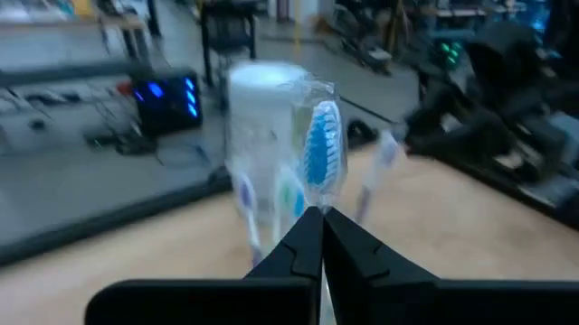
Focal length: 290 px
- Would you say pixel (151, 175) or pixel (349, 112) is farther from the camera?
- Farther: pixel (349, 112)
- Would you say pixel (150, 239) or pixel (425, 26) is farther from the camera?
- Farther: pixel (425, 26)
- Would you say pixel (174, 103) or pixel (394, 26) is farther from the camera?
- Farther: pixel (394, 26)
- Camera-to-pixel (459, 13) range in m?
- Estimated at 4.19 metres.
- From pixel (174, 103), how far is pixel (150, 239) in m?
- They're about 2.15 metres apart.
